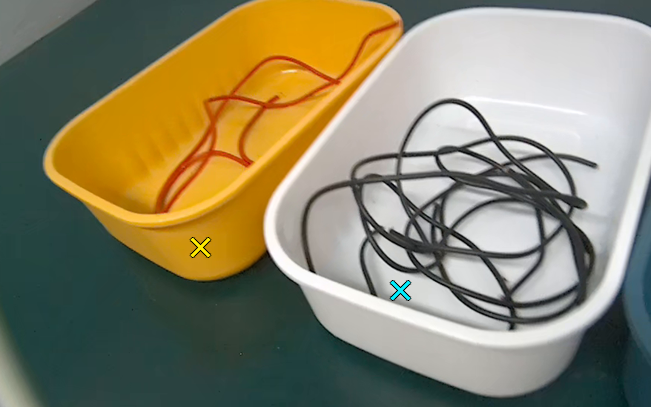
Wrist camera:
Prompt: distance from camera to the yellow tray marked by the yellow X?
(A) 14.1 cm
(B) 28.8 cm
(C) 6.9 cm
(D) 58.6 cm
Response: (B) 28.8 cm

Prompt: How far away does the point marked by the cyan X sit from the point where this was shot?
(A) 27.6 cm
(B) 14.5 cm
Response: (A) 27.6 cm

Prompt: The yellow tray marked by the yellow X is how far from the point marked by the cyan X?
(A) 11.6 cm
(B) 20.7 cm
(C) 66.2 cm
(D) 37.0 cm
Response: (A) 11.6 cm

